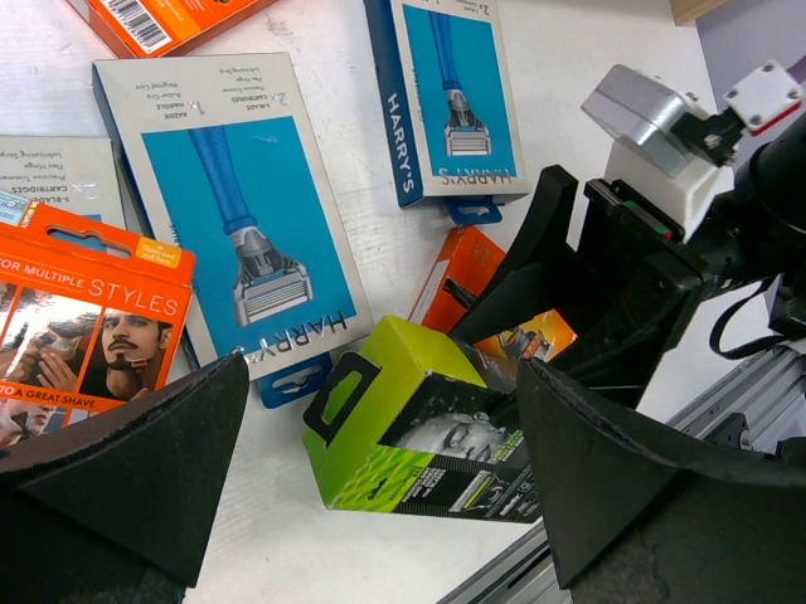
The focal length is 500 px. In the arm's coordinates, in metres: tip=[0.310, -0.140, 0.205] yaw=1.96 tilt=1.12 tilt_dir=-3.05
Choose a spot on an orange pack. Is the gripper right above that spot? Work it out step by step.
Orange pack: at (93, 311)
Going straight down, the gripper lands at: (250, 371)
Gap right in the picture ≈ -0.079 m
Gap up in the picture ≈ 0.024 m
Picture right, in the arm's axes = (cos(yaw), sin(yaw)) = (cos(1.96), sin(1.96)) = (-0.379, 0.925)
Picture up, in the arm's axes = (-sin(yaw), cos(yaw)) = (-0.925, -0.379)
Move = gap right · picture right + gap up · picture up = -0.079 · (-0.379, 0.925) + 0.024 · (-0.925, -0.379) = (0.008, -0.082) m
Goal = tip + move = (0.310, -0.140) + (0.008, -0.082) = (0.318, -0.222) m
Distance to move = √(0.008² + (-0.082)²) = 0.082 m
Lined up (within 0.02 m)? 0.082 ≥ 0.02, so no
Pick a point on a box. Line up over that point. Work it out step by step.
Box: at (214, 137)
Going straight down, the gripper lands at: (250, 371)
Gap right in the picture ≈ -0.029 m
Gap up in the picture ≈ 0.133 m
Picture right, in the arm's axes = (cos(yaw), sin(yaw)) = (cos(1.96), sin(1.96)) = (-0.379, 0.925)
Picture up, in the arm's axes = (-sin(yaw), cos(yaw)) = (-0.925, -0.379)
Move = gap right · picture right + gap up · picture up = -0.029 · (-0.379, 0.925) + 0.133 · (-0.925, -0.379) = (-0.112, -0.077) m
Goal = tip + move = (0.310, -0.140) + (-0.112, -0.077) = (0.198, -0.217) m
Distance to move = √((-0.112)² + (-0.077)²) = 0.136 m
Already lined up (within 0.02 m)? 0.136 ≥ 0.02, so no
